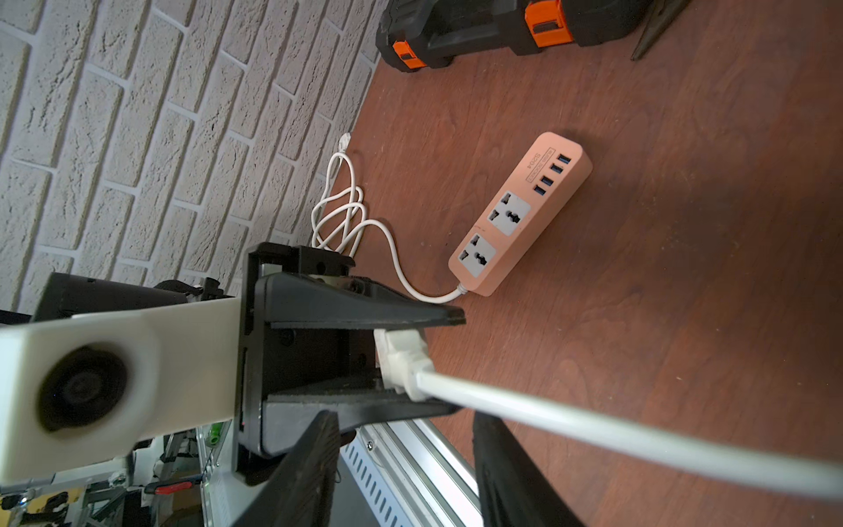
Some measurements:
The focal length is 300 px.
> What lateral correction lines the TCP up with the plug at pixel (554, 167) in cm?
right 13.2cm
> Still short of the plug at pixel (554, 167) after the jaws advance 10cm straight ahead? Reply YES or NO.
YES
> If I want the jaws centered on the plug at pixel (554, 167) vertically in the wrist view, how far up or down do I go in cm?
up 3.7cm
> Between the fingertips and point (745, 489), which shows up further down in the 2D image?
point (745, 489)
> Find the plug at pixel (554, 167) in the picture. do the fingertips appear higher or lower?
lower
